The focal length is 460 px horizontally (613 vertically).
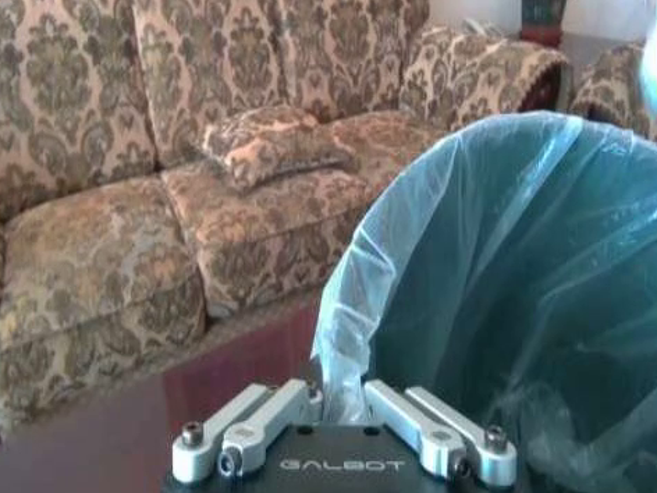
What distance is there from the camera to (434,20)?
2.439m

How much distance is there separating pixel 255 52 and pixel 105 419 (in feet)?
4.101

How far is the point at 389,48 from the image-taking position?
76.94 inches

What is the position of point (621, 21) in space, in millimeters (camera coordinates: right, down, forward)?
(1793, -1037, 2824)

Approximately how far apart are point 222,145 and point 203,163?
6.93 inches

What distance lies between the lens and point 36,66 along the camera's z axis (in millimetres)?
1370

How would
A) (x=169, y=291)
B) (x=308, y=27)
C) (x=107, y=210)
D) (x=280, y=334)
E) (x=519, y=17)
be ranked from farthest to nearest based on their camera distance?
(x=519, y=17)
(x=308, y=27)
(x=107, y=210)
(x=169, y=291)
(x=280, y=334)

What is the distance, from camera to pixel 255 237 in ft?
4.003

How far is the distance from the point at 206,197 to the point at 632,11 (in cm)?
273.0

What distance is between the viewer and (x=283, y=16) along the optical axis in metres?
1.746

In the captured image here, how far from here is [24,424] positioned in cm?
103.0

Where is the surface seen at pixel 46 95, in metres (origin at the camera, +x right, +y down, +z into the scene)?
(-0.909, -0.365, 1.394)

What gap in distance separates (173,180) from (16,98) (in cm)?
51.2

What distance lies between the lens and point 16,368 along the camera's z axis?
999mm

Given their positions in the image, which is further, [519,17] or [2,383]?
[519,17]

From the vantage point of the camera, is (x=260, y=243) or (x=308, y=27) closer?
(x=260, y=243)

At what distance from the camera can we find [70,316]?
103.7 cm
